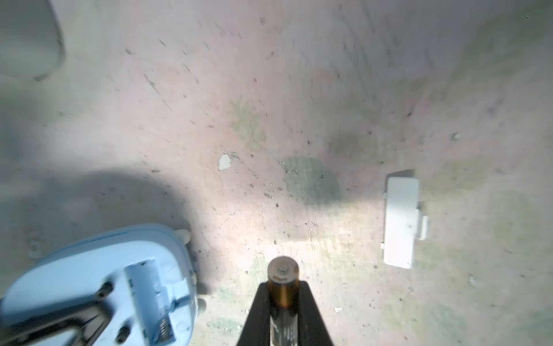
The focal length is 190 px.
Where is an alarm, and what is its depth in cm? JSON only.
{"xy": [98, 269], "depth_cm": 11.1}
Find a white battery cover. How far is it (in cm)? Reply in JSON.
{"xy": [401, 222], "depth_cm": 12.8}
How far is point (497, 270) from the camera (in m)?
0.125
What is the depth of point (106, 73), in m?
0.145
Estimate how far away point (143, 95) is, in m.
0.143
